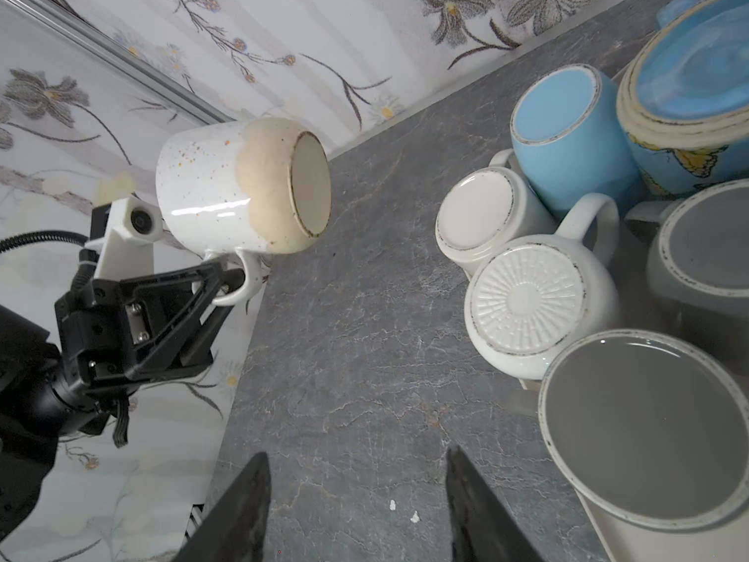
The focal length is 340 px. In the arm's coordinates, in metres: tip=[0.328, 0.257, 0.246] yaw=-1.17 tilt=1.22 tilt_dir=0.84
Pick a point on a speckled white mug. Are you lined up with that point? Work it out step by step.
Speckled white mug: at (225, 184)
Going straight down, the gripper lands at: (615, 494)
Error right in the image ≈ -0.083 m
Error up in the image ≈ 0.150 m
Image right, in the arm's axes = (cos(yaw), sin(yaw)) = (cos(-1.17), sin(-1.17)) = (0.390, -0.921)
Image up, in the arm's axes = (-sin(yaw), cos(yaw)) = (0.921, 0.390)
Move = error right * image right + error up * image up = -0.083 * (0.390, -0.921) + 0.150 * (0.921, 0.390) = (0.106, 0.135) m
New position = tip + move = (0.328, 0.257) + (0.106, 0.135) = (0.434, 0.392) m
Distance to move = sqrt(0.106^2 + 0.135^2) = 0.172 m
Lined up (within 0.02 m)? 0.172 >= 0.02, so no
